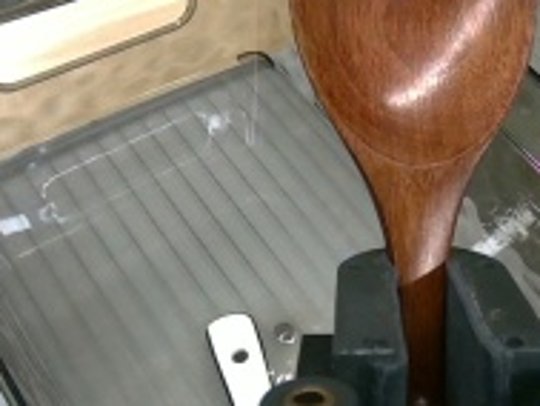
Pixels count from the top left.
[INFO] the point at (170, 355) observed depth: 224 millimeters.
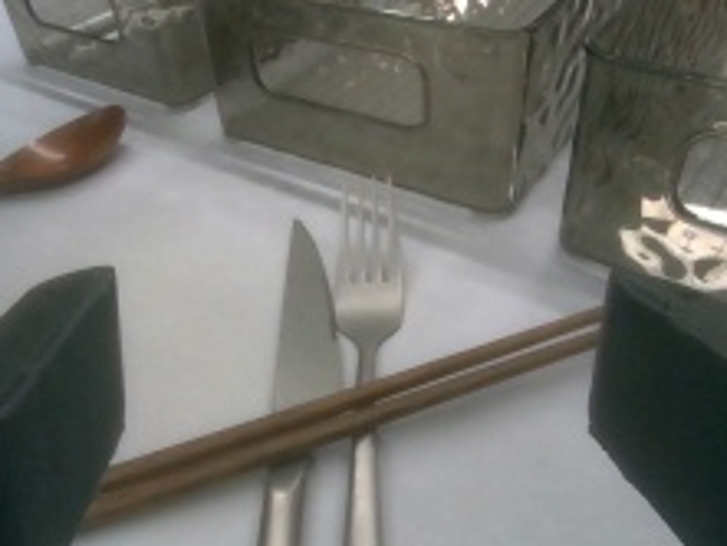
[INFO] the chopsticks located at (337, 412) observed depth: 205 millimeters.
